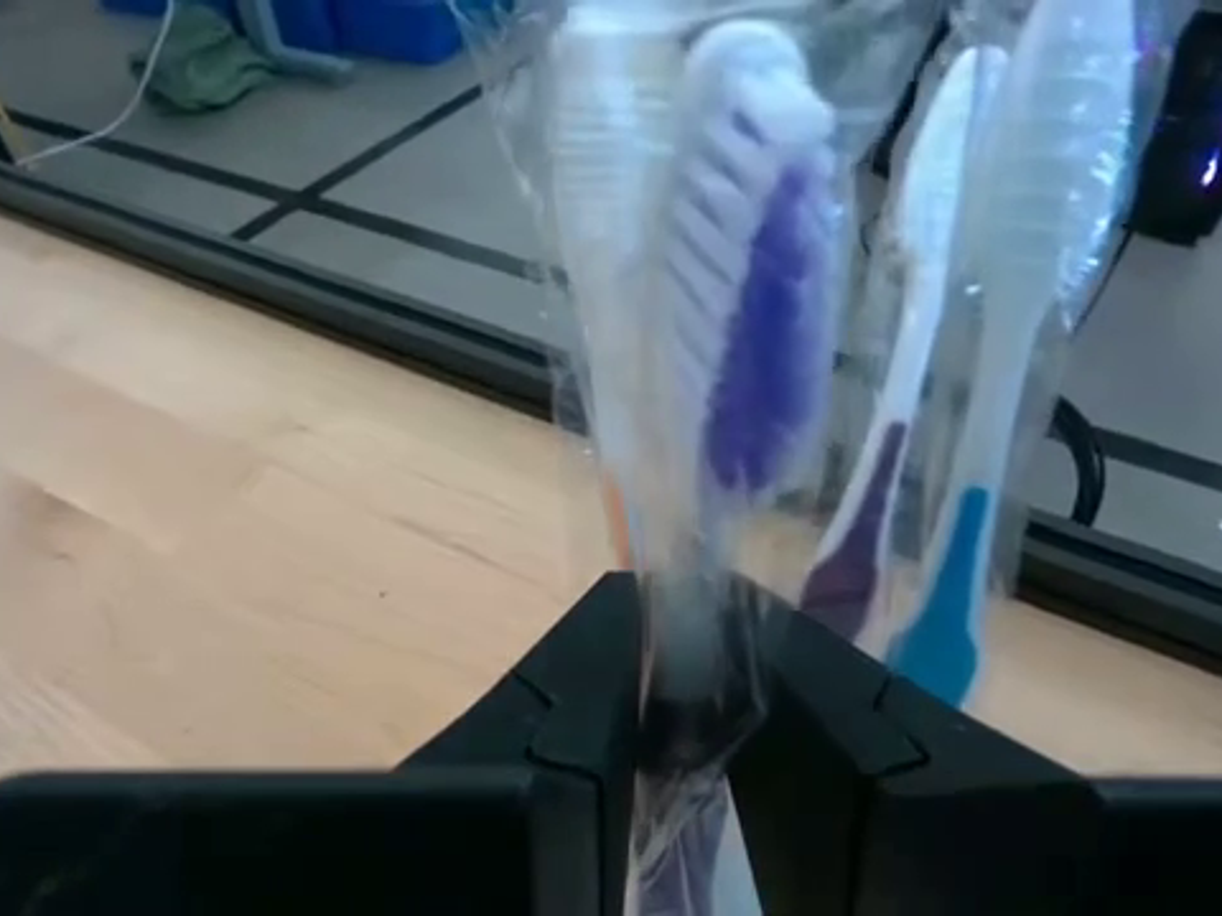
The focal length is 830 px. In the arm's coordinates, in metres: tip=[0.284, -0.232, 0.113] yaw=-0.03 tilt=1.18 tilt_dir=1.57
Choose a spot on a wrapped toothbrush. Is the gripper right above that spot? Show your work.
Wrapped toothbrush: at (729, 304)
Going straight down, the gripper lands at: (672, 601)
Gap right in the picture: about 0.006 m
Gap up in the picture: about 0.001 m
Picture right, in the arm's axes = (cos(yaw), sin(yaw)) = (cos(-0.03), sin(-0.03)) = (1.000, -0.030)
Picture up, in the arm's axes = (-sin(yaw), cos(yaw)) = (0.030, 1.000)
Move = gap right * picture right + gap up * picture up = 0.006 * (1.000, -0.030) + 0.001 * (0.030, 1.000) = (0.006, 0.001) m
Goal = tip + move = (0.284, -0.232) + (0.006, 0.001) = (0.290, -0.231) m
Length of the move = sqrt(0.006^2 + 0.001^2) = 0.006 m
Lined up (within 0.02 m)? 0.006 < 0.02, so yes
